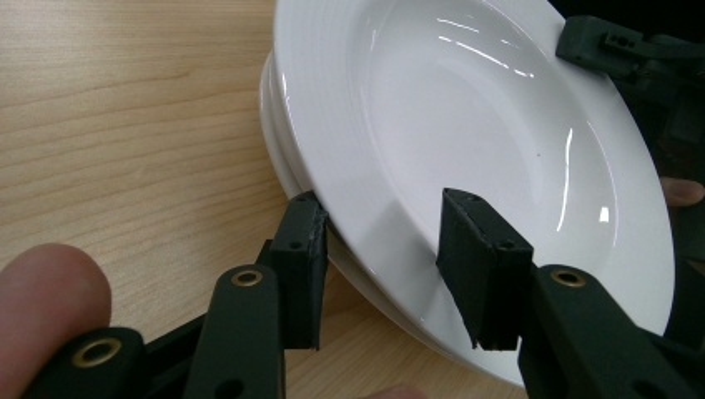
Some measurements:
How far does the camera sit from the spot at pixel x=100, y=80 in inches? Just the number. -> 6.0
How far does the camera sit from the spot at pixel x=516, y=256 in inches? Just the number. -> 2.8
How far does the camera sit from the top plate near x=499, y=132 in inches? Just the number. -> 8.0
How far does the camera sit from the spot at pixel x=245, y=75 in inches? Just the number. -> 7.7
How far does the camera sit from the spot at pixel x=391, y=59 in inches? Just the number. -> 7.3
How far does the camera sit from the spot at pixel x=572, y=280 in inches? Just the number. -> 2.8
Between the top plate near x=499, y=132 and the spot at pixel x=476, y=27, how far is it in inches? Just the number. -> 2.4
